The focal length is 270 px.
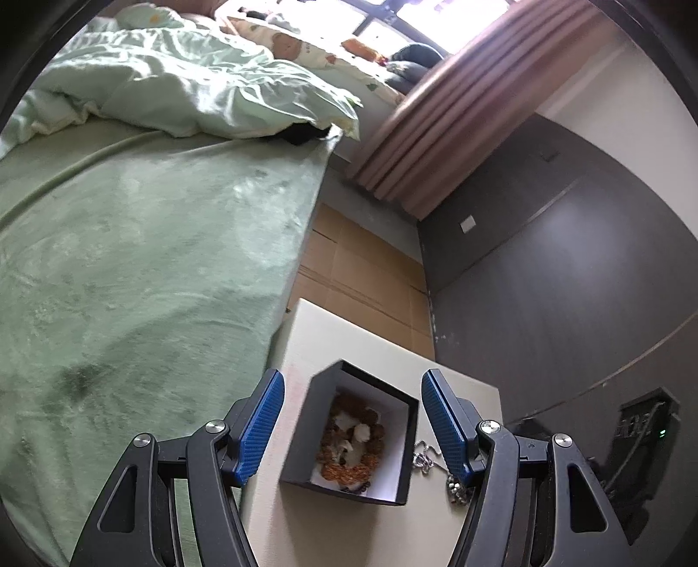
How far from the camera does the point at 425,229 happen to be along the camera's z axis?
1651mm

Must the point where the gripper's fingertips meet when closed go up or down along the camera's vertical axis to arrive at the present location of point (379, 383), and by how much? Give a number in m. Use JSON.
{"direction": "down", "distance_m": 0.043}

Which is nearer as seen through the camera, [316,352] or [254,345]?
[254,345]

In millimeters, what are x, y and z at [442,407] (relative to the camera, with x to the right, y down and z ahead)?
(33, 38, 88)

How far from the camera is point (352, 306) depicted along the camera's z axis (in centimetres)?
102.1

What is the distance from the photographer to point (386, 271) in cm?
127.2

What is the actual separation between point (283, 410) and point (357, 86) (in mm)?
1573

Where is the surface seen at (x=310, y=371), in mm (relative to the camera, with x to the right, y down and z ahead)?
(-42, 72, 276)

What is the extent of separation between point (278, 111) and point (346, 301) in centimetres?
71.4

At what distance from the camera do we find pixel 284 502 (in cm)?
18.4

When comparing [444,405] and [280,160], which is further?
[280,160]

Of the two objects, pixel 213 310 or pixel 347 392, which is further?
pixel 347 392

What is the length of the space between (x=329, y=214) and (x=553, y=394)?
3.920ft

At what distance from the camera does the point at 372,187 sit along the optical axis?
4.898ft

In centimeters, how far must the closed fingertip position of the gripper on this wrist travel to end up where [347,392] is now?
15.1

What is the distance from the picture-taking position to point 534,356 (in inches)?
28.42

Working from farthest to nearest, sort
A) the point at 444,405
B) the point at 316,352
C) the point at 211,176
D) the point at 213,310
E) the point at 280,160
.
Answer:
the point at 280,160
the point at 211,176
the point at 316,352
the point at 213,310
the point at 444,405

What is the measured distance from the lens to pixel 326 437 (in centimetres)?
22.8

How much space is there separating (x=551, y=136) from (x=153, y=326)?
1.652 m

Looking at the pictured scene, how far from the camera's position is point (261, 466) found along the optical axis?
0.192 m

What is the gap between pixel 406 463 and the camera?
219 millimetres

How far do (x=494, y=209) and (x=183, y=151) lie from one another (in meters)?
1.308

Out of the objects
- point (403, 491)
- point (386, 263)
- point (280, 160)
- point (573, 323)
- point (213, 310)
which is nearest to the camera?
point (403, 491)

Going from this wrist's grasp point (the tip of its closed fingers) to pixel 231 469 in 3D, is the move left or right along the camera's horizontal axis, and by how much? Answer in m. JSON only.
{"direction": "left", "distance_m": 0.034}

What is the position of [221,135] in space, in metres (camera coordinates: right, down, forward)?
(-0.238, -0.307, 0.380)

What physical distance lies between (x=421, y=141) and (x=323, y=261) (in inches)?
34.67

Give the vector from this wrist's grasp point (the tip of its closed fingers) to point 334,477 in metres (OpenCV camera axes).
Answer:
(-0.014, 0.122, 0.074)
